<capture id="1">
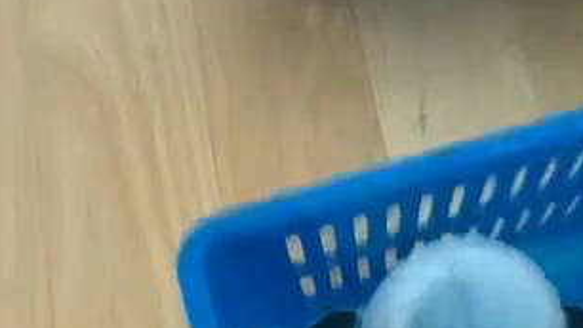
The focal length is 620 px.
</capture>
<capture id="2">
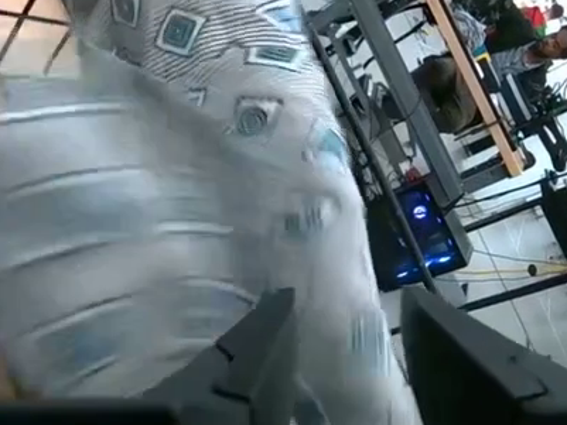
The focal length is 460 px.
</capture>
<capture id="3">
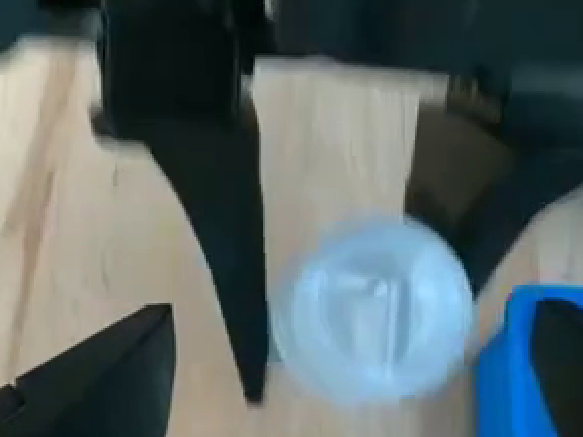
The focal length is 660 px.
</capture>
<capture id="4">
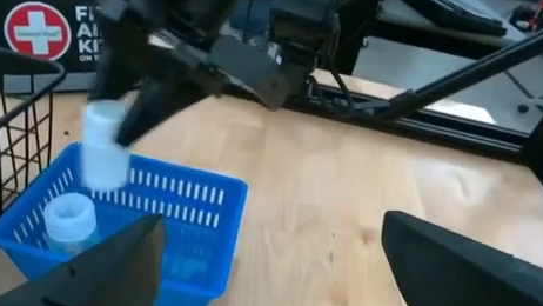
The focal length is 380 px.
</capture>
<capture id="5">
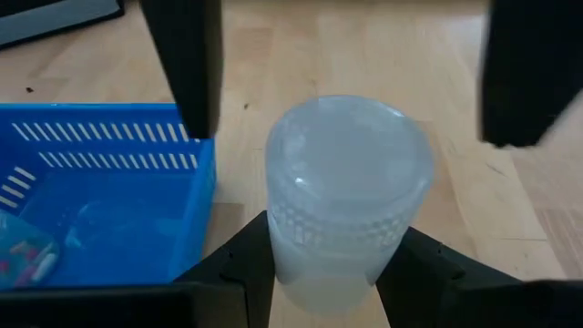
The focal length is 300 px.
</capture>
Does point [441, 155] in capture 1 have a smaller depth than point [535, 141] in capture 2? yep
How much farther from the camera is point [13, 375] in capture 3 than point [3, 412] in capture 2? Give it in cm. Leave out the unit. 18.1
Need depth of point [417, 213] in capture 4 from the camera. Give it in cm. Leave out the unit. 42.0
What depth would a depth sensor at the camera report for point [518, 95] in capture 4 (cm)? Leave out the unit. 260.3
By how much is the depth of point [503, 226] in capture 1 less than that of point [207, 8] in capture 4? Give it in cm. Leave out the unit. 6.9
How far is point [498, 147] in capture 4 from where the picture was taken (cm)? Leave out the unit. 55.1
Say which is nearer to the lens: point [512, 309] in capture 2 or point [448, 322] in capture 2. point [448, 322] in capture 2
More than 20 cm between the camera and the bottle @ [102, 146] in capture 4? yep
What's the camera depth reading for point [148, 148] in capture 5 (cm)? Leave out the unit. 18.5
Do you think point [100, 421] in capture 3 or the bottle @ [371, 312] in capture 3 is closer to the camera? point [100, 421] in capture 3
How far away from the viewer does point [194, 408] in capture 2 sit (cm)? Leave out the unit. 3.9
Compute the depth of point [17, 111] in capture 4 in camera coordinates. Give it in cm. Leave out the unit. 23.3
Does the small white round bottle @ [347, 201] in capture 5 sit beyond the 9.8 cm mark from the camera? nope
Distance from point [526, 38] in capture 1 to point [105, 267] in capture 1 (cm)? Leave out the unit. 13.8
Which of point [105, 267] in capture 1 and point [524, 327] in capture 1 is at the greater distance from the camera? point [105, 267] in capture 1
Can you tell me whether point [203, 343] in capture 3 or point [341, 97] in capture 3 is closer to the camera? point [203, 343] in capture 3
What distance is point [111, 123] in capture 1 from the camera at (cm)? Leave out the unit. 18.6
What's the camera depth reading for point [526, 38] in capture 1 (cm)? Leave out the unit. 18.4
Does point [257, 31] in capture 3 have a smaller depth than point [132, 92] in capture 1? yep
